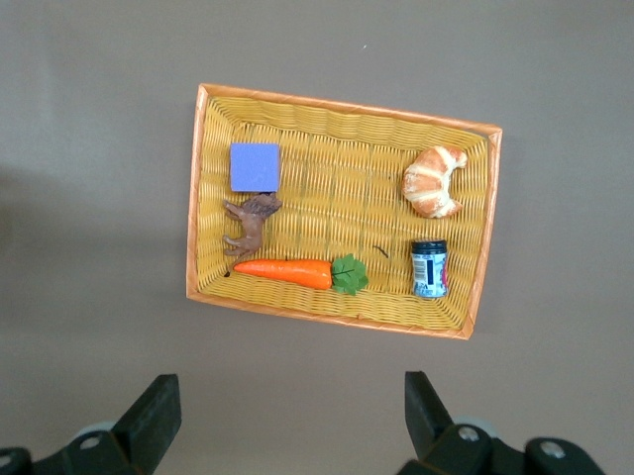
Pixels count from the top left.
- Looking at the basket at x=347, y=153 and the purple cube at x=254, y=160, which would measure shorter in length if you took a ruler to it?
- the purple cube
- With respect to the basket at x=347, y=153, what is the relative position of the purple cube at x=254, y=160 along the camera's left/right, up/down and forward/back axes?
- left 12.1cm, down 2.2cm and back 6.1cm
